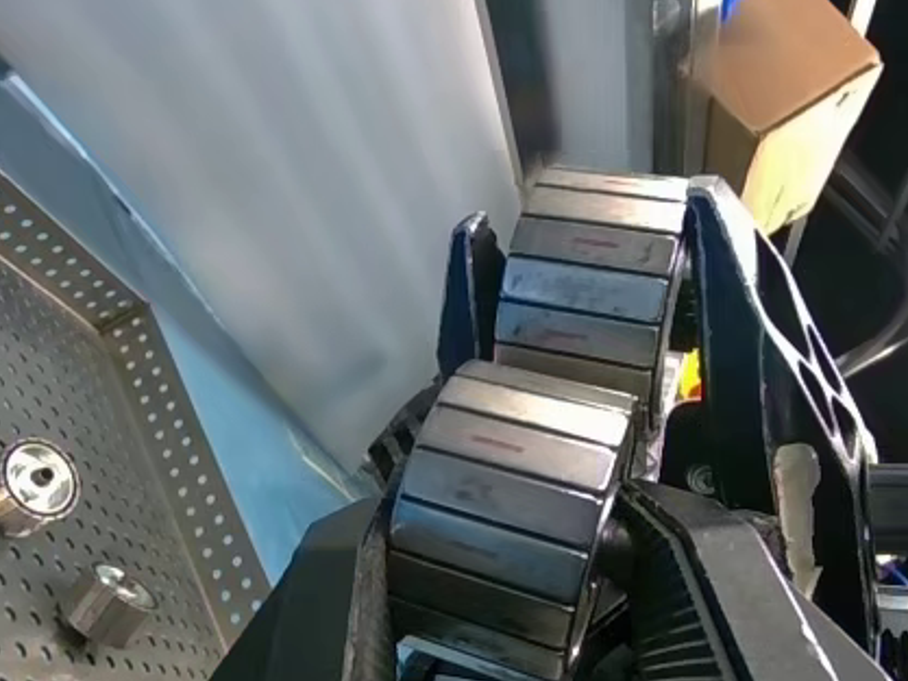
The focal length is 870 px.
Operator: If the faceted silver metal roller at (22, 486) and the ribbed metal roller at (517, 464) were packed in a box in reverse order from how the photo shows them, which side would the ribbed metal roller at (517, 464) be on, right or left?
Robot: left
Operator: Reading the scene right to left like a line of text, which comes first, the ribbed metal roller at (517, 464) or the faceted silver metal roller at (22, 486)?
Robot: the ribbed metal roller
